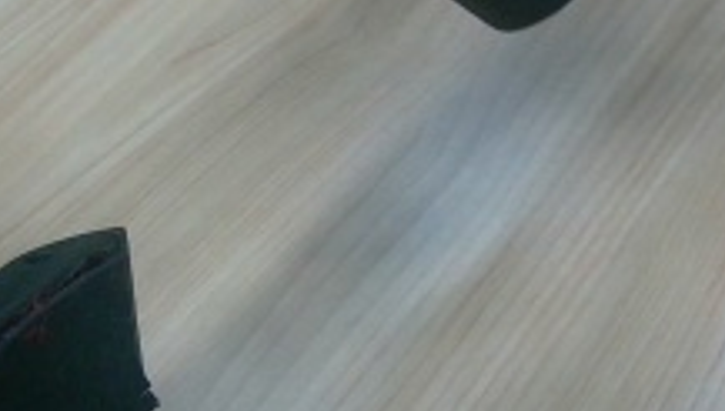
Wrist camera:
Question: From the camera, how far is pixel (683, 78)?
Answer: 24.7 centimeters.

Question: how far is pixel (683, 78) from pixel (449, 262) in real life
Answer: 10.7 centimeters.

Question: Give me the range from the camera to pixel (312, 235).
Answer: 23.7 centimeters.

